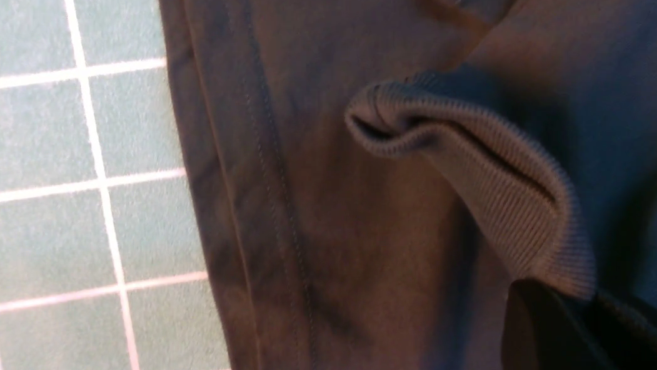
Question: Distance, the surface at (x=121, y=223) to the surface at (x=67, y=360)?
Answer: about 0.056 metres

Question: Tell me how far into the scene the surface at (x=67, y=360) sits, measured from the camera.
Answer: about 0.216 metres

Question: Find the depth of the surface at (x=369, y=197).
Answer: about 0.214 metres

Question: Need depth of the surface at (x=121, y=223) from the camera.
Answer: about 0.211 metres

